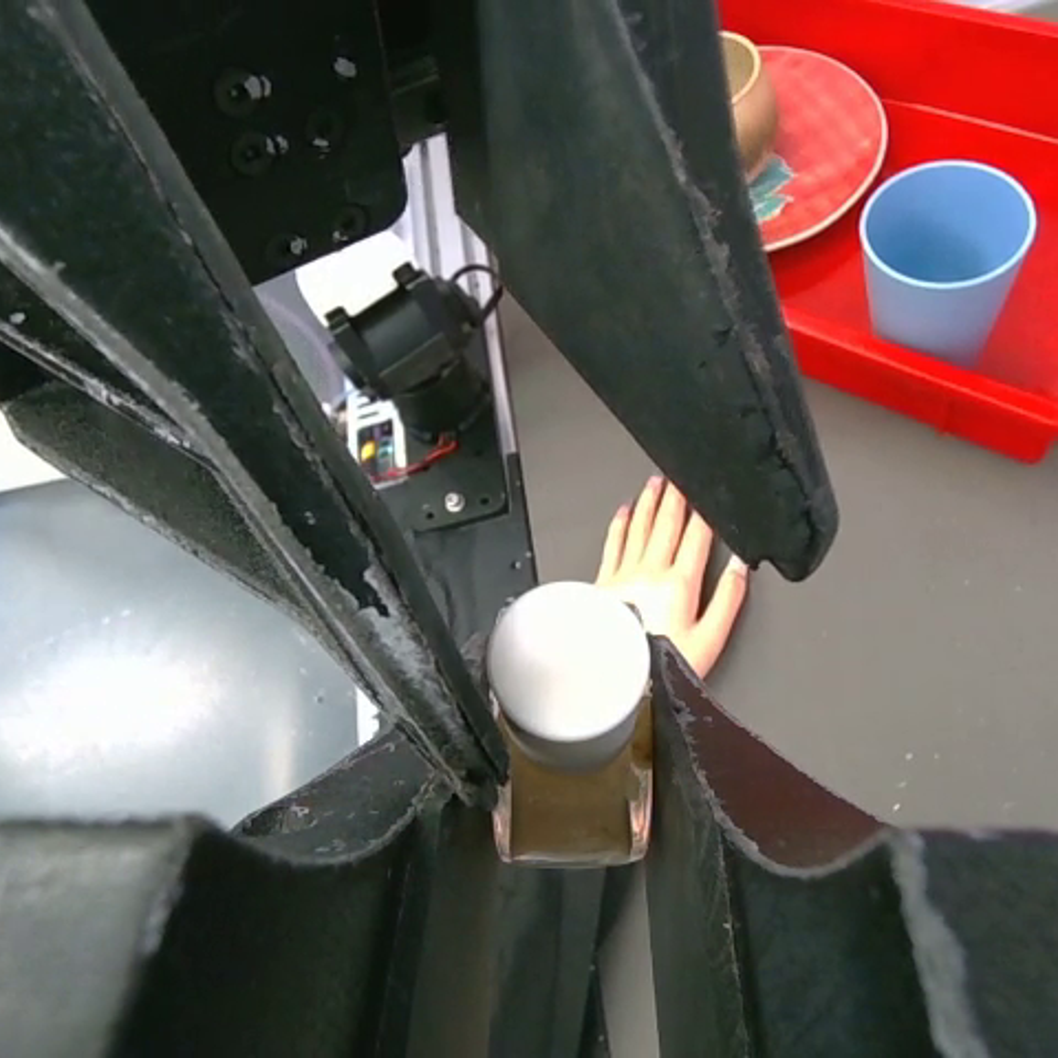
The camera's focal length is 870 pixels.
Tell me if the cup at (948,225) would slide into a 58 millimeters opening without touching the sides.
No
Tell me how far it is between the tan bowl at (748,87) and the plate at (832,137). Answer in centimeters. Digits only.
10.1
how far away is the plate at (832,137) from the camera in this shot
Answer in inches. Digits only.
25.5
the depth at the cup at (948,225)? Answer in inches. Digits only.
19.5
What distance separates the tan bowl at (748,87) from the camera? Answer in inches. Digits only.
22.9
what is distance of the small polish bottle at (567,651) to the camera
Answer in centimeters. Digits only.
11.7
